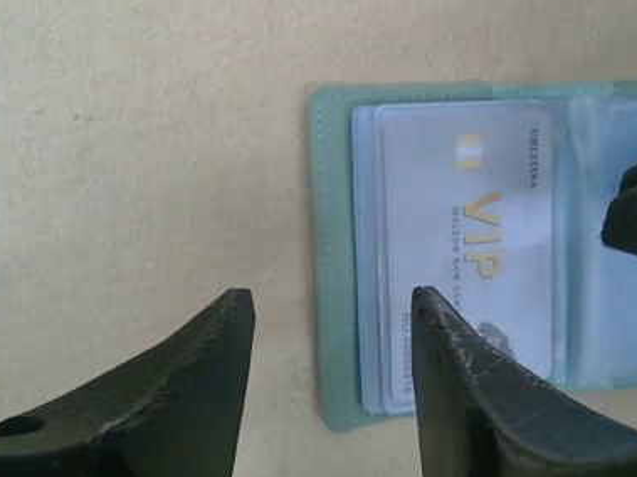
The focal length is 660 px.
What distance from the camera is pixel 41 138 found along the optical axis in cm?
18.1

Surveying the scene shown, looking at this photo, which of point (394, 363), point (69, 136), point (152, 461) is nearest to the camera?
point (152, 461)

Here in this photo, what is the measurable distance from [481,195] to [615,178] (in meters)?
0.045

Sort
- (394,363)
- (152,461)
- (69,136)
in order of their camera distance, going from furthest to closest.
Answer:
(394,363) → (69,136) → (152,461)

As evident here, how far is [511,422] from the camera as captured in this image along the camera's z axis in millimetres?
74

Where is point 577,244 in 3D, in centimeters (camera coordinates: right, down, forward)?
(8.3, 0.2, 20.6)

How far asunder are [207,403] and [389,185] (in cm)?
11.0

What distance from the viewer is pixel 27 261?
185 millimetres

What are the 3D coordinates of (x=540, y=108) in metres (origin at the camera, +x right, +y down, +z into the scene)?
(0.068, -0.040, 0.195)

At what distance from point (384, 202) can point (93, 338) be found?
0.092 metres

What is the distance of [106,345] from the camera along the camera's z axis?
192 millimetres

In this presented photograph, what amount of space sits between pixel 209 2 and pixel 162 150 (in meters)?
0.044

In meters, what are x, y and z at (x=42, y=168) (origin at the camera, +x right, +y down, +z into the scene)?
(-0.075, -0.019, 0.182)

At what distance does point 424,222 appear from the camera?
19.9 cm

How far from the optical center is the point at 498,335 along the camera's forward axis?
21.0cm

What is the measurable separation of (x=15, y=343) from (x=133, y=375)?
0.358ft

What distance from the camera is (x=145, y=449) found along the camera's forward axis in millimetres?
72

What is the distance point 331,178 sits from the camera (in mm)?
195

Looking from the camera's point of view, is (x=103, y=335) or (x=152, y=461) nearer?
(x=152, y=461)

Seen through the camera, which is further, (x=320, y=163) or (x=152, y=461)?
(x=320, y=163)

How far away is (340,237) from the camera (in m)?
0.197

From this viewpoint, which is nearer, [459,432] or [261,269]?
[459,432]

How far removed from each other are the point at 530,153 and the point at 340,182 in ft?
0.196
